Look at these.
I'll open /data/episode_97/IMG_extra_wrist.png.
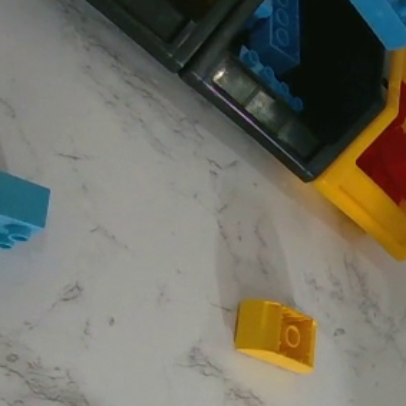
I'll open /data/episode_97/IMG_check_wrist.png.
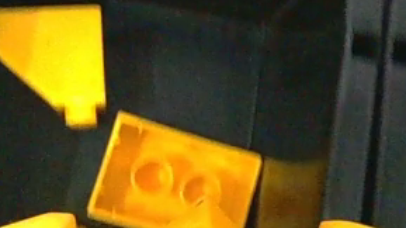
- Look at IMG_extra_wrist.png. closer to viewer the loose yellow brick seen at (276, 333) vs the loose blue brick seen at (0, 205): loose blue brick
